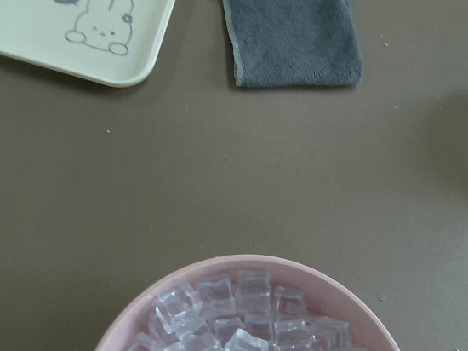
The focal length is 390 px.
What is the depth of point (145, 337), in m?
0.263
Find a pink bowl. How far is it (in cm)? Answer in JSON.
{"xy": [328, 298], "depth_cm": 25.6}
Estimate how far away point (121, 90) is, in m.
0.363
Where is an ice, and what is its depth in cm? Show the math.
Location: (179, 304)
Edge pixels: (159, 317), (197, 294)
Apparent span = √((197 − 159)² + (317 − 294)²) = 44 px
Actual span ≈ 2.9 cm
Depth = focal length × actual span ÷ apparent span = 390 × 2.9 ÷ 44 = 25.7 cm
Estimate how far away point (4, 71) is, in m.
0.358
